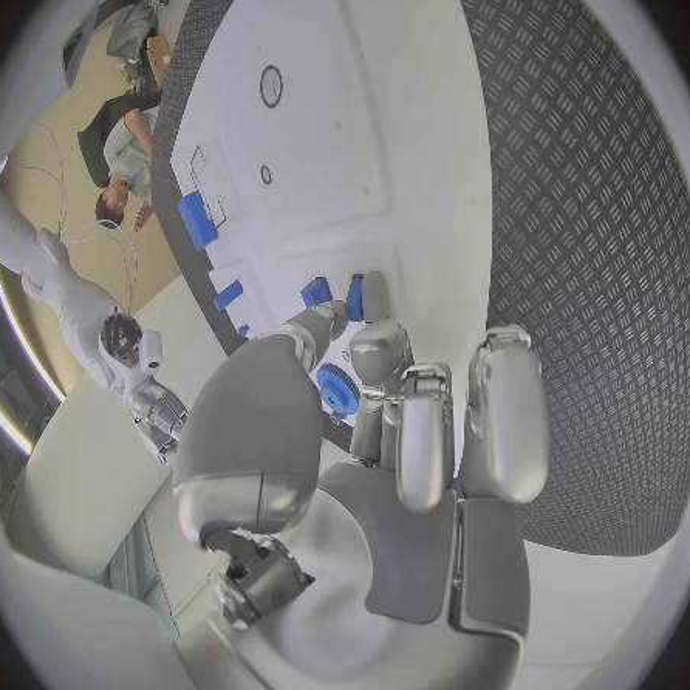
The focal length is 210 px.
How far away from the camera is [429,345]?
134mm

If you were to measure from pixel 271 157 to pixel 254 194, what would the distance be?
0.04m

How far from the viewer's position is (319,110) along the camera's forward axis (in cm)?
8.5

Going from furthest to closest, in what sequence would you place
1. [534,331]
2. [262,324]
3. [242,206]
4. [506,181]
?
[262,324], [242,206], [534,331], [506,181]

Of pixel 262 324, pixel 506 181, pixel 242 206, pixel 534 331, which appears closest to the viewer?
pixel 506 181

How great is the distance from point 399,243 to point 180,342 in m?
1.84

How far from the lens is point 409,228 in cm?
10.0

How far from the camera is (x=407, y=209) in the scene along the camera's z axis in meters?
0.10

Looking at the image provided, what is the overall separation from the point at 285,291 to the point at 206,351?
154.7cm

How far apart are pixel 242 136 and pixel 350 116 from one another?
10.1 cm

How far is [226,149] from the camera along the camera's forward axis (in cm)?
14.0

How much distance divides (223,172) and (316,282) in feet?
0.43

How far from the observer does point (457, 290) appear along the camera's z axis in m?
0.10

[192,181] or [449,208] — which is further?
[192,181]

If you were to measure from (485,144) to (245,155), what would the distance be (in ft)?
0.54

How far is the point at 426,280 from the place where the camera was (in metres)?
0.11

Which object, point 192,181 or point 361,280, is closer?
point 361,280

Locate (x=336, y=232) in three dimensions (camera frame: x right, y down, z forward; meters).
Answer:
(-0.005, -0.057, 0.126)

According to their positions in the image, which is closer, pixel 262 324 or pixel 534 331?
pixel 534 331

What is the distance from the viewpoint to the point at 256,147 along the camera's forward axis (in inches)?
4.77

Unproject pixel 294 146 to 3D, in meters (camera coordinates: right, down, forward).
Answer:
(-0.031, -0.097, 0.105)

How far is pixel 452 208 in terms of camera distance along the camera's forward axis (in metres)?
0.08

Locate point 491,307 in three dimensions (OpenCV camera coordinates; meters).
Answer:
(0.084, -0.017, 0.103)
